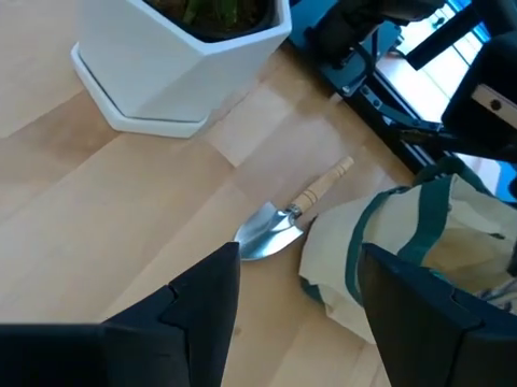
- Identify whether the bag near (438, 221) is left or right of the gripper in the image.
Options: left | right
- right
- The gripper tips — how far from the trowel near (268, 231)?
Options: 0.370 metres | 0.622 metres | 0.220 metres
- 0.220 metres
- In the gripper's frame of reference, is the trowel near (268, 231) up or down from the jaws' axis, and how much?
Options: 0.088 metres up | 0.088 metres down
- 0.088 metres down
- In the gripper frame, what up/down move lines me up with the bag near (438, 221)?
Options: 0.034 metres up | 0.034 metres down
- 0.034 metres down
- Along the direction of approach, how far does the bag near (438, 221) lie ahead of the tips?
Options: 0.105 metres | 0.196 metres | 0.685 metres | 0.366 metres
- 0.105 metres
